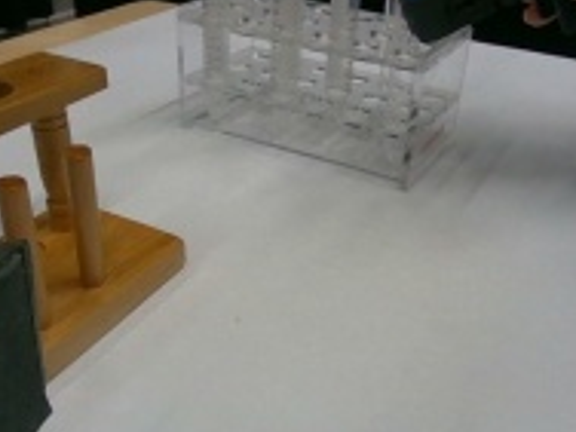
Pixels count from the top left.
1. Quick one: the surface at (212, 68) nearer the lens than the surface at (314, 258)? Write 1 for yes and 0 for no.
0
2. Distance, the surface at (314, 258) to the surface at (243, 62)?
Taking depth into account, the surface at (314, 258) and the surface at (243, 62) are 14.5 centimetres apart.
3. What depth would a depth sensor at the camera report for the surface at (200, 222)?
The camera depth at the surface at (200, 222) is 33.2 centimetres.
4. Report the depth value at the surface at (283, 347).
The distance from the camera to the surface at (283, 347) is 25.5 centimetres.
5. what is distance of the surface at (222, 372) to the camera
The range from the camera to the surface at (222, 372) is 24.2 centimetres.
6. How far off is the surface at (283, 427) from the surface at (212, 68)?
In the real scene, the surface at (212, 68) and the surface at (283, 427) are separated by 24.6 centimetres, point to point.
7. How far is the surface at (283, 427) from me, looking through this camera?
The range from the camera to the surface at (283, 427) is 22.2 centimetres.
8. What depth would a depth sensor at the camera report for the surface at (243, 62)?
From the lens, the surface at (243, 62) is about 39.5 centimetres away.
